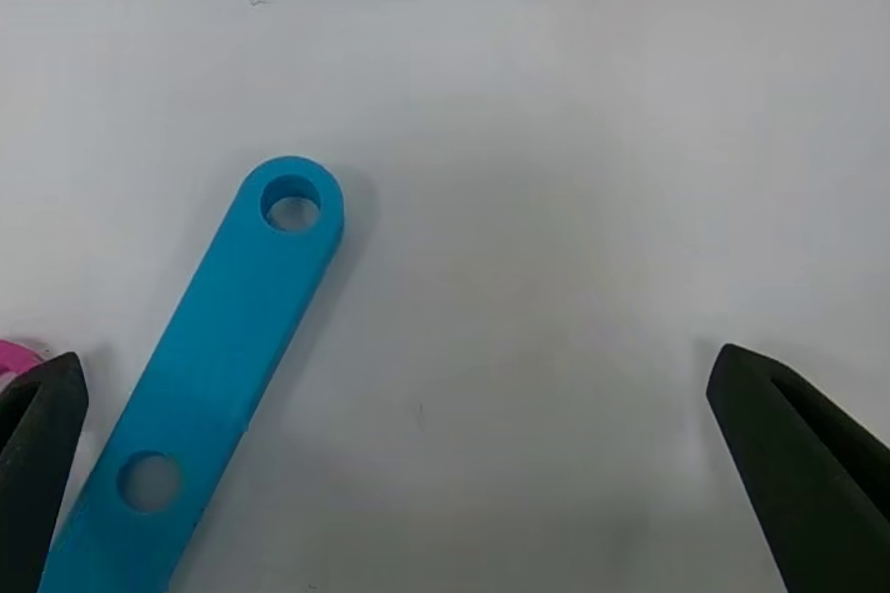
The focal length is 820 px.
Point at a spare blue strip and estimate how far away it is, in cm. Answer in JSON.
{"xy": [203, 414], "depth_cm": 13.2}
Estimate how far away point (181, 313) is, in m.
0.135
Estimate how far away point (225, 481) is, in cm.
13.6
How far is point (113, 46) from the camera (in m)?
0.152
